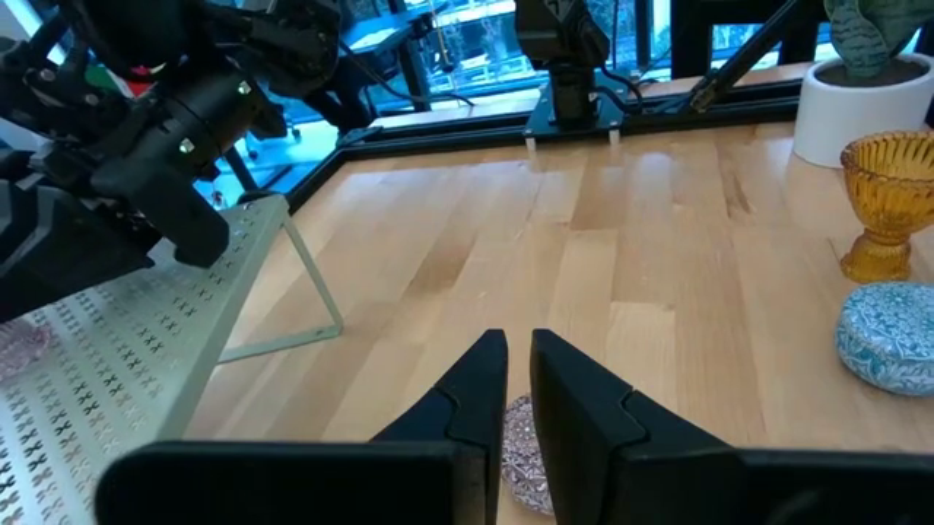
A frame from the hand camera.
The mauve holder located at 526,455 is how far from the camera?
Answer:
The mauve holder located at 526,455 sits about 28.1 cm away.
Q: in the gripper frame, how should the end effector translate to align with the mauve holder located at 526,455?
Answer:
You'd go 2.2 cm to the right and 14.6 cm down.
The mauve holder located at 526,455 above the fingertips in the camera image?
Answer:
No.
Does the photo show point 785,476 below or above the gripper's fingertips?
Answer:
Point 785,476 appears below the gripper's fingertips in the photo.
